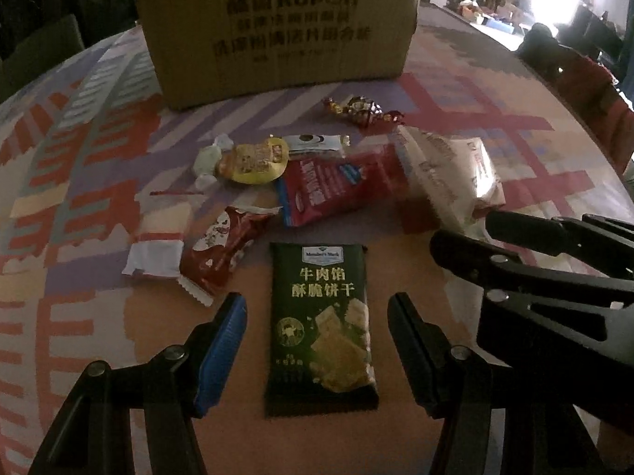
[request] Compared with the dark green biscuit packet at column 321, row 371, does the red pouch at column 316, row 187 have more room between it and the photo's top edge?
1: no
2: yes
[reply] 1
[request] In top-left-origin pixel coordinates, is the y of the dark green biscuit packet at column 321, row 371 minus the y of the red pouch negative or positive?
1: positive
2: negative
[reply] 1
